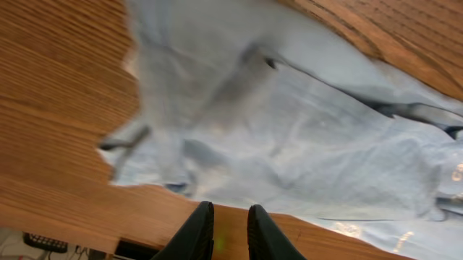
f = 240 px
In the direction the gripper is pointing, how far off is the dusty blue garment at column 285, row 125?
Around 3.6in to go.
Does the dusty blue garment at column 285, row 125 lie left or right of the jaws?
It's right for the dusty blue garment at column 285, row 125.
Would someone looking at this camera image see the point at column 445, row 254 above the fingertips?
No.
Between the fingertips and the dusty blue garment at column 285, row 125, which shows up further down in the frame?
The fingertips are further down in the frame.
